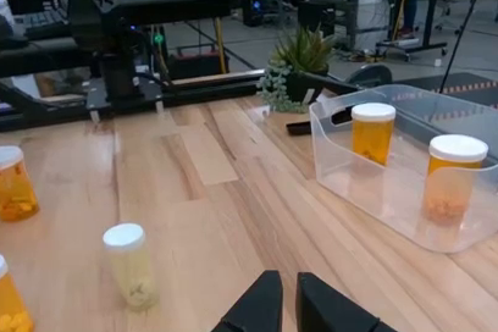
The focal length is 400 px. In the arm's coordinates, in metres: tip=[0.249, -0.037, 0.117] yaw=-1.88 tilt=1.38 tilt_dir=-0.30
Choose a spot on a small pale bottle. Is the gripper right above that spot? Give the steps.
Small pale bottle: at (123, 236)
Where the gripper would land: below the picture
Error right in the picture ~ -0.105 m
Error up in the picture ~ 0.142 m
Picture right, in the arm's axes = (cos(yaw), sin(yaw)) = (cos(-1.88), sin(-1.88)) = (-0.304, -0.953)
Picture up, in the arm's axes = (-sin(yaw), cos(yaw)) = (0.953, -0.304)
Move = error right * picture right + error up * picture up = -0.105 * (-0.304, -0.953) + 0.142 * (0.953, -0.304) = (0.167, 0.057) m
New position = tip + move = (0.249, -0.037) + (0.167, 0.057) = (0.416, 0.020) m
Distance to move = sqrt(0.167**2 + 0.057**2) = 0.176 m
Lined up (within 0.02 m)? 0.176 >= 0.02, so no
